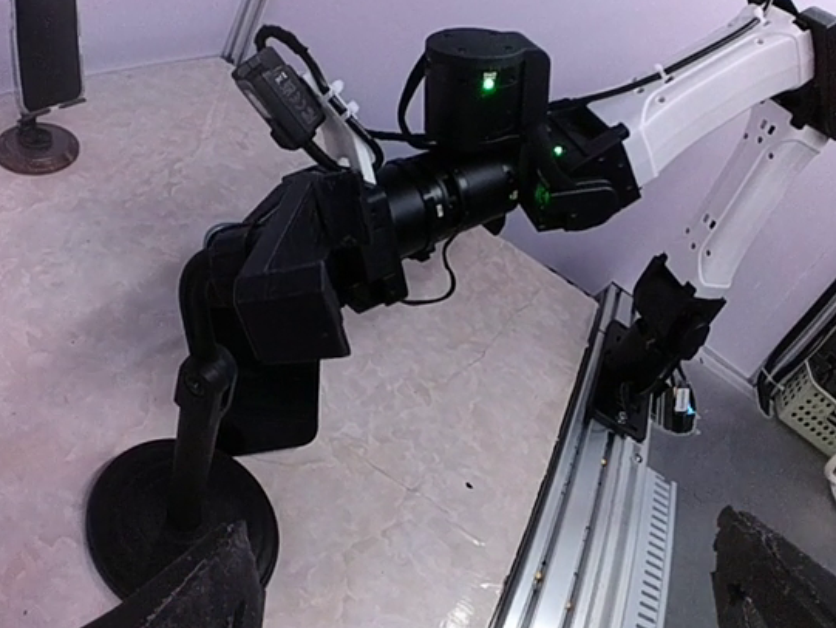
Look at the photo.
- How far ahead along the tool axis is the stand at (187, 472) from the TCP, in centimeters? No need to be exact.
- ~9 centimeters
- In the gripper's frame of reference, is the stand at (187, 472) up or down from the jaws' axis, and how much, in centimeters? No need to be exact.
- 8 centimeters down
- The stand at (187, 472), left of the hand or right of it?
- Left
